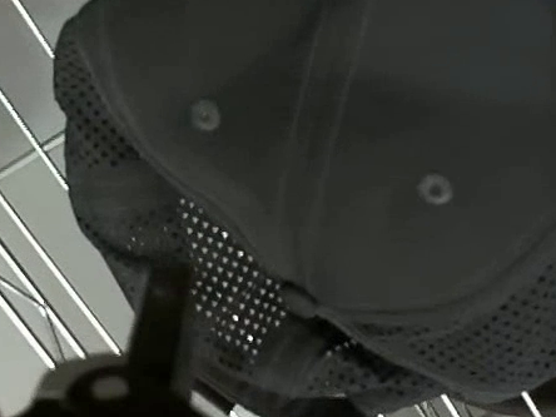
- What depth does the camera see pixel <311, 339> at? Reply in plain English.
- Pixel <311, 339> appears at a camera distance of 31.2 centimetres.
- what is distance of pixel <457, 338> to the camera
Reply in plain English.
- In this image, the depth of pixel <457, 338> is roughly 27.1 centimetres.
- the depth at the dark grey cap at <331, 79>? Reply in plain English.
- By my estimate, the dark grey cap at <331, 79> is 23.2 centimetres from the camera.
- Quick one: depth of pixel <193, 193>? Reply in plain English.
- Relative to the camera, pixel <193, 193> sits at a depth of 26.4 centimetres.
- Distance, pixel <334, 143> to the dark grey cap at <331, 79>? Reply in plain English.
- Measured in 3D, the distance from pixel <334, 143> to the dark grey cap at <331, 79> is 1.6 centimetres.
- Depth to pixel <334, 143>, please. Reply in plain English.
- From the viewpoint of this photo, pixel <334, 143> is 23.6 centimetres away.
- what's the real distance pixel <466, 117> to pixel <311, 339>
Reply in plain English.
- Pixel <466, 117> and pixel <311, 339> sit about 11.3 centimetres from each other.
